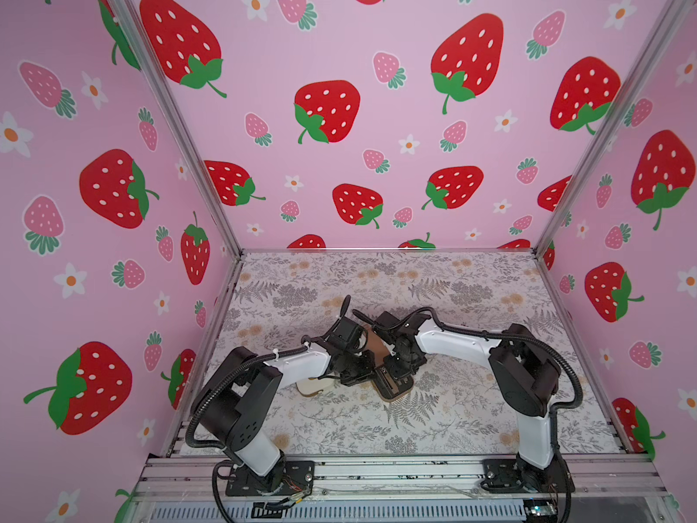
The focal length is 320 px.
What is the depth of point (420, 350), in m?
0.671
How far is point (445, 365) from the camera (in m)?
0.938
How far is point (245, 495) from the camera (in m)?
0.728
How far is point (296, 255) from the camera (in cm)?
122.4
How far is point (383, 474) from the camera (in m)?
0.765
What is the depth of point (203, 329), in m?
1.042
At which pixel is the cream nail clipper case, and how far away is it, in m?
(309, 386), 0.874 m
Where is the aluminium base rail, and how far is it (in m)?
(165, 481), 0.761 m
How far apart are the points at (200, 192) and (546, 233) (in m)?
1.224
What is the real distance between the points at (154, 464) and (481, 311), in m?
1.002
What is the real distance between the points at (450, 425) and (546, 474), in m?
0.249
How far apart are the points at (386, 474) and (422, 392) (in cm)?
22.3
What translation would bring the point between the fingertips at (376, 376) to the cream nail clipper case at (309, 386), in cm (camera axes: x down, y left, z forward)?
2.0, 18.5, -2.4
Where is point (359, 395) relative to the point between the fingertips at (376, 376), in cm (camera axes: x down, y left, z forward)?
4.8, 4.7, -1.7
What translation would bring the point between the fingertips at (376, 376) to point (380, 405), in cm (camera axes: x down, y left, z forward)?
6.8, -1.1, -3.7
